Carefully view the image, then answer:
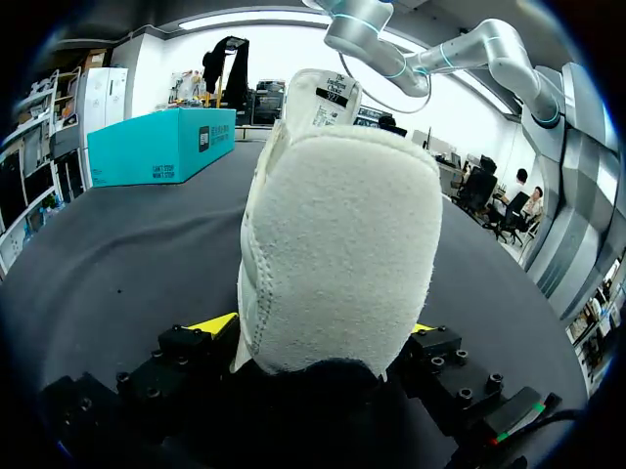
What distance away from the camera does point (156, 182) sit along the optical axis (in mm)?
302

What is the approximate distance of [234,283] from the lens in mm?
152

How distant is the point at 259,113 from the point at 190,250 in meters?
2.70

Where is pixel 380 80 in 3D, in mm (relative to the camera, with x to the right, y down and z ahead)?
(1062, -2418, 2319)

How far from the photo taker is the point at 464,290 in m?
0.18

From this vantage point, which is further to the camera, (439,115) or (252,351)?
(439,115)

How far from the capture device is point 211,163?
0.44 meters

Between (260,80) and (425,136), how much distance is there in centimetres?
268.2

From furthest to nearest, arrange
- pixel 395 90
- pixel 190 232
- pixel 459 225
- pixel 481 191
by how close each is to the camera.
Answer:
pixel 395 90
pixel 481 191
pixel 459 225
pixel 190 232

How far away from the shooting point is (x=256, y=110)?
2217 millimetres

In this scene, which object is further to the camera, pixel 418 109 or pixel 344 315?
pixel 418 109

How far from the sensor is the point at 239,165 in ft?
1.44

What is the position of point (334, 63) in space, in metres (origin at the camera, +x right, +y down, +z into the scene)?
(0.334, -2.558, 2.186)

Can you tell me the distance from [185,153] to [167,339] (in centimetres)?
36.2

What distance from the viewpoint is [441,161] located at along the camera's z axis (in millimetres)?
2532

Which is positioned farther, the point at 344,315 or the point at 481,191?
the point at 481,191

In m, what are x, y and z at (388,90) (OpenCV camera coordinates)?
(1.196, -2.298, 2.404)

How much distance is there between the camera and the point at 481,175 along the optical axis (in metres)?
2.06

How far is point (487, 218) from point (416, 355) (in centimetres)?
434.1

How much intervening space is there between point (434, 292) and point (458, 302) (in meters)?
0.03

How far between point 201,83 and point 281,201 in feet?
11.82

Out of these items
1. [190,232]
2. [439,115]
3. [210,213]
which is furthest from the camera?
[439,115]

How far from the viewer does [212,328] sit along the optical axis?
0.08 m
